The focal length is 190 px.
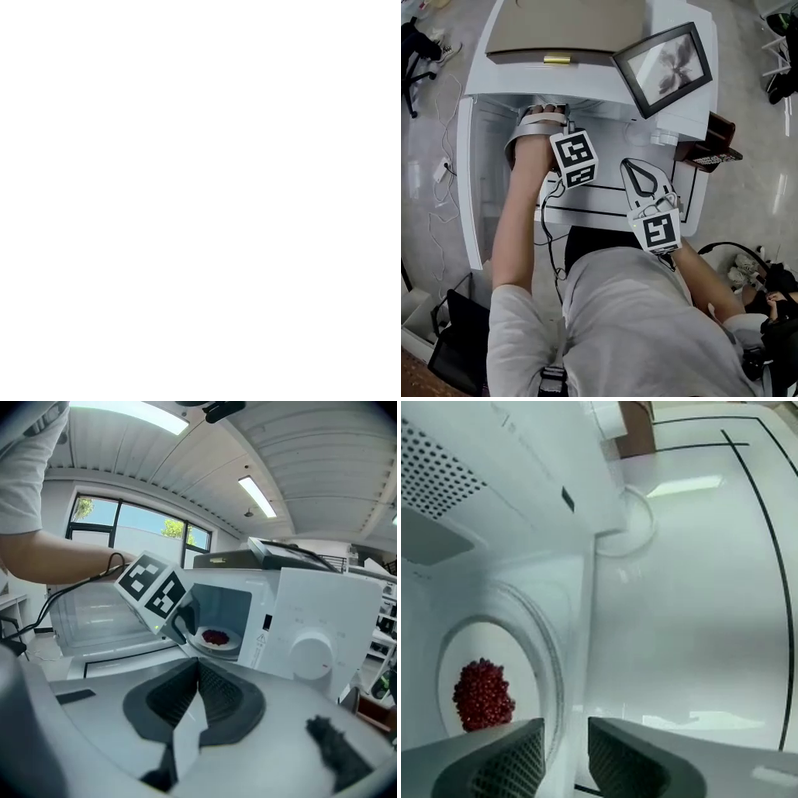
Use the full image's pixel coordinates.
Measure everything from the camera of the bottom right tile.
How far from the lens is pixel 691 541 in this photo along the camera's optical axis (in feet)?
0.646

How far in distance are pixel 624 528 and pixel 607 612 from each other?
0.099 meters

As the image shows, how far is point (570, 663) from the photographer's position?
152 mm

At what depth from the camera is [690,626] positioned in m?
0.174

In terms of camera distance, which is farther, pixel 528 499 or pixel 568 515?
pixel 568 515

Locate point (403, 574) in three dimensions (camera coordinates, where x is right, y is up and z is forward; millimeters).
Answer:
(-226, 39, 160)

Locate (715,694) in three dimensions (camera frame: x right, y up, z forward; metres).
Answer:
(0.107, -0.081, 0.150)

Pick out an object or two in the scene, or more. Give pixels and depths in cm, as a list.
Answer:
- red food (483,692): 15.2 cm

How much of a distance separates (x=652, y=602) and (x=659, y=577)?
28 millimetres

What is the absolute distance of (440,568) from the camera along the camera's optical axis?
0.162 m

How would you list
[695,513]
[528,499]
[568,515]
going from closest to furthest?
[528,499]
[568,515]
[695,513]

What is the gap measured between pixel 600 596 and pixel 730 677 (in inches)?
5.87

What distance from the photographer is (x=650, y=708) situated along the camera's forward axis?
161mm

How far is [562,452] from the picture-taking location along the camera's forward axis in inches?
4.37

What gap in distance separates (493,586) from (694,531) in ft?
0.717

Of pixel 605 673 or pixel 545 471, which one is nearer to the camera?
pixel 545 471

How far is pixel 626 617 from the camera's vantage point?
0.192 meters

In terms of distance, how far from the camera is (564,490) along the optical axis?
137mm
